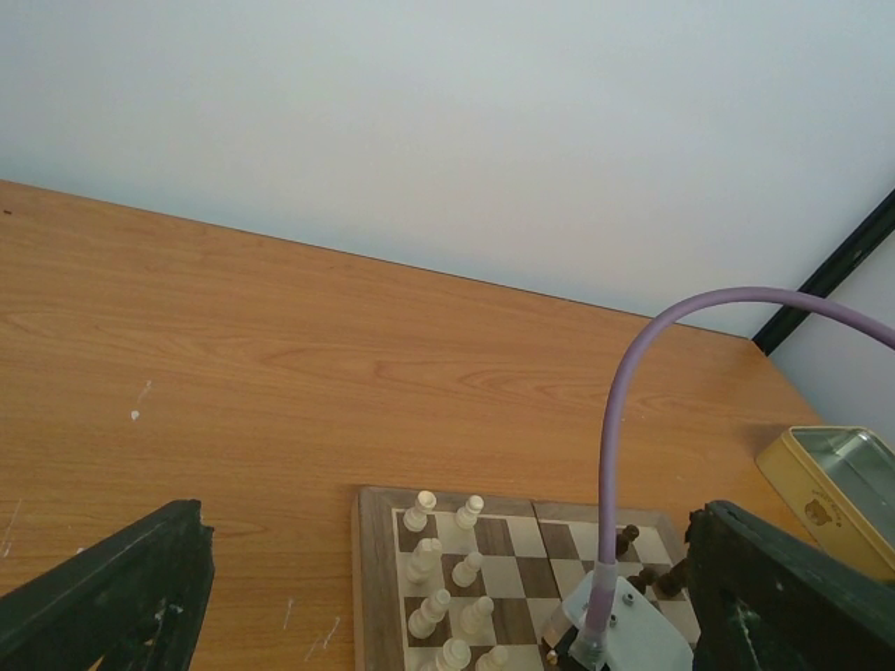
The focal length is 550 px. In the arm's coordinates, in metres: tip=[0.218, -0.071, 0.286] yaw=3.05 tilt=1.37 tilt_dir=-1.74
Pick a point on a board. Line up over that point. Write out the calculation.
Board: pixel (536, 545)
Spot straight below the gripper: below the image
Error right in the image ≈ 0.166 m
Error up in the image ≈ 0.183 m
Image right, in the arm's axes = (cos(yaw), sin(yaw)) = (cos(3.05), sin(3.05)) = (-0.996, 0.091)
Image up, in the arm's axes = (-sin(yaw), cos(yaw)) = (-0.091, -0.996)
Move = error right × image right + error up × image up = 0.166 × (-0.996, 0.091) + 0.183 × (-0.091, -0.996) = (-0.182, -0.167) m
New position = tip + move = (0.218, -0.071) + (-0.182, -0.167) = (0.036, -0.238) m
Distance to move = √((-0.182)² + (-0.167)²) = 0.247 m
Lined up before the move (within 0.02 m)? 0.247 ≥ 0.02, so no
